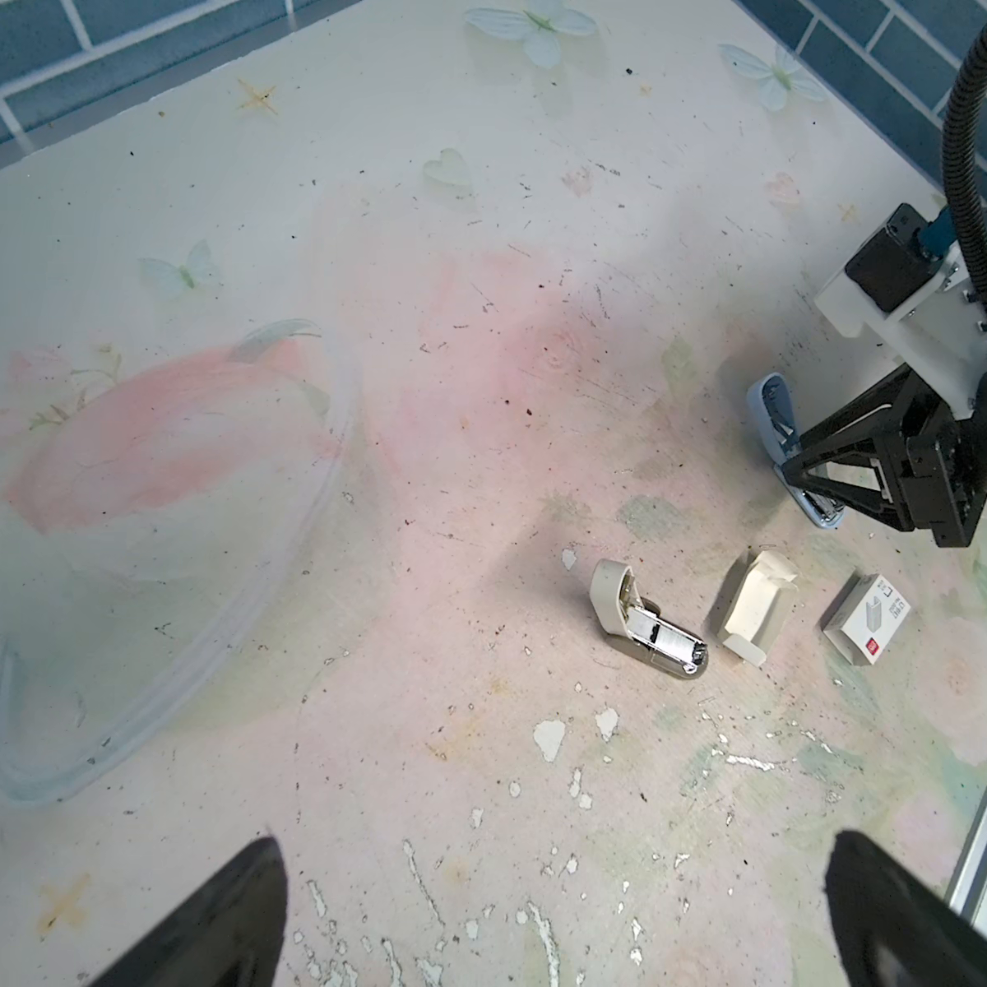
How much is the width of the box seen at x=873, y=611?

Around 3.9 cm across.

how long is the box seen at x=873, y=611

About 5.7 cm, I think.

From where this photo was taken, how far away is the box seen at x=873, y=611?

It's 37.1 cm away.

